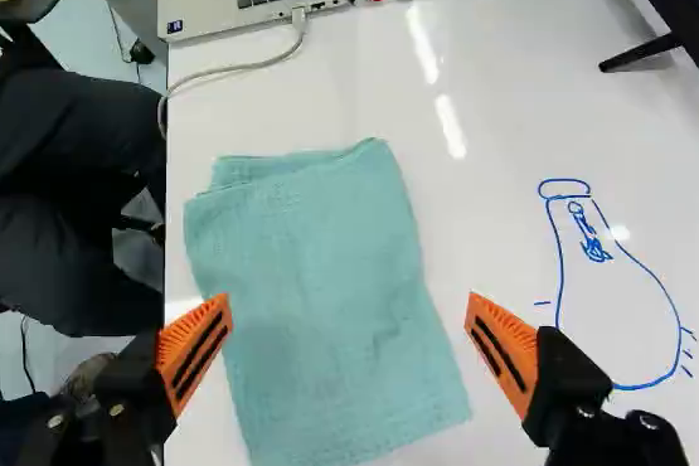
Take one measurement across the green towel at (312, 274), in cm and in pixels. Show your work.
Actual size ≈ 24.3 cm
Endpoints: (278, 156), (366, 459)
Apparent size = √((366 - 278)² + (459 - 156)²) = 316 px
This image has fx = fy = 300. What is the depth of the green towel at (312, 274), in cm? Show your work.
Depth = focal length · actual size / apparent size = 300 · 24.3 / 316 = 23.1 cm
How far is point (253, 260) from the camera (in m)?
0.240
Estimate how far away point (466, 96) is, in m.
0.299
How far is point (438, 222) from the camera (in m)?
0.259
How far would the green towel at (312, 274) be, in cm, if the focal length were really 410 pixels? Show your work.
Depth = focal length · actual size / apparent size = 410 · 24.3 / 316 = 31.5 cm
